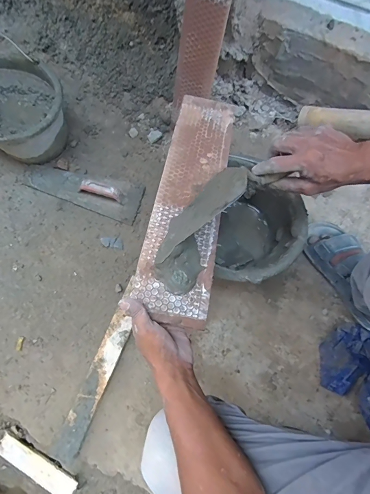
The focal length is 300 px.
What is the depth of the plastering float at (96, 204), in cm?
72.7
